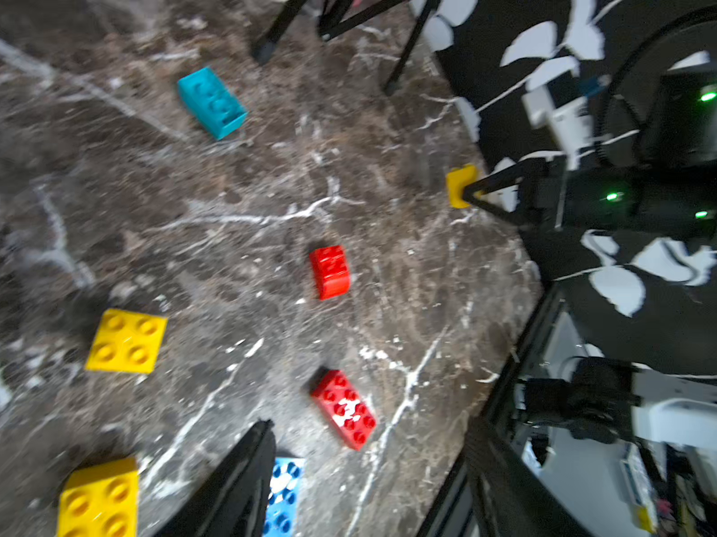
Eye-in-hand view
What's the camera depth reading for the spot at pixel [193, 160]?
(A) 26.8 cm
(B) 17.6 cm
(A) 26.8 cm
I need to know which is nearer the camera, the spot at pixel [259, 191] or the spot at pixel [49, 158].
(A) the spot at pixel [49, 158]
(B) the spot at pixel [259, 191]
(A) the spot at pixel [49, 158]
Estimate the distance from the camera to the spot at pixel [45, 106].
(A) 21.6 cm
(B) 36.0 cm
(A) 21.6 cm
